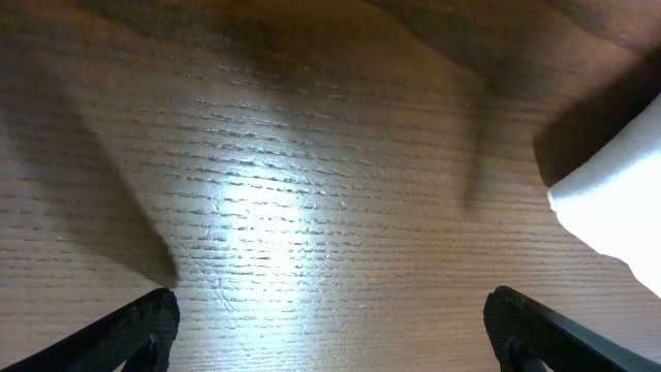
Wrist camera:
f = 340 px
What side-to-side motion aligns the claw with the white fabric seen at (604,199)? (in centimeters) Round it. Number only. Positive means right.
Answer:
8
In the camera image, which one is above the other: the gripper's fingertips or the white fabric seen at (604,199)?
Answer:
the white fabric seen at (604,199)
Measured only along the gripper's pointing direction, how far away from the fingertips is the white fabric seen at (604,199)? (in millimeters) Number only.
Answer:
17
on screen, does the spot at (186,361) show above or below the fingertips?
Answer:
below
